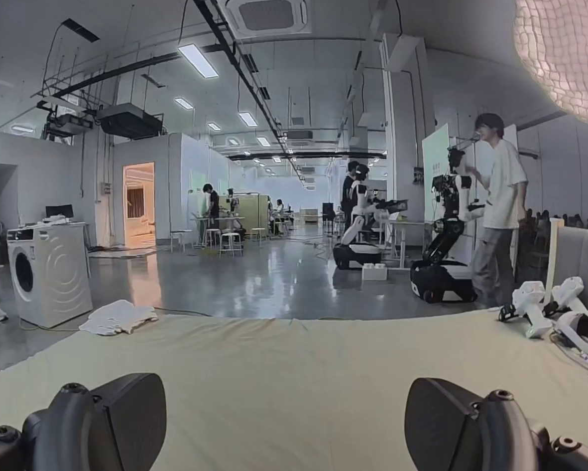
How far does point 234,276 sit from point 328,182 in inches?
154.88

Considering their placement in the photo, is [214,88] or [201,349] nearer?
[201,349]

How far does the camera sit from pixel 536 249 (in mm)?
2772

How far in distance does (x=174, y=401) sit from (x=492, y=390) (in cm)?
70.7

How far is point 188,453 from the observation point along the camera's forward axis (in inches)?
13.79

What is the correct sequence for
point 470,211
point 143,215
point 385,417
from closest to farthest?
point 385,417 < point 470,211 < point 143,215

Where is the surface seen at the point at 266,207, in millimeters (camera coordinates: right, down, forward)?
(-660, -679, 6672)

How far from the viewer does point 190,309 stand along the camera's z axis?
8.435ft

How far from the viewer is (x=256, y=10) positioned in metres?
2.58

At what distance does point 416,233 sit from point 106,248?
6835mm

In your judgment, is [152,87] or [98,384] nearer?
[98,384]

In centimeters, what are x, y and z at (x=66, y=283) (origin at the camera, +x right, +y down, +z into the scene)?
(-192.3, 37.5, 186.0)

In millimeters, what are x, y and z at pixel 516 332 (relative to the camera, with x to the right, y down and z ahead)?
(770, 317, 736)

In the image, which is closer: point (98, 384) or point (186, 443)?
point (186, 443)

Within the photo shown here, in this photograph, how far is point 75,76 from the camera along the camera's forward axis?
4.42 m

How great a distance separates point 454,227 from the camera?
2469 mm

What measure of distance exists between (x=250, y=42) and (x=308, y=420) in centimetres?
699.5

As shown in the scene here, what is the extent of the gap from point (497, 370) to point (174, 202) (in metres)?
6.97

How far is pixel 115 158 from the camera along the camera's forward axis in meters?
6.45

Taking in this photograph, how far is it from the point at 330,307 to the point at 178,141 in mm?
5860

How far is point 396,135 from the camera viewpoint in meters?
5.48

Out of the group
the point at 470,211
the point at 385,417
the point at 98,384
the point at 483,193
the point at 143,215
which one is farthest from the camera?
the point at 143,215

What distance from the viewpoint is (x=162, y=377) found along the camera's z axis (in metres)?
0.58
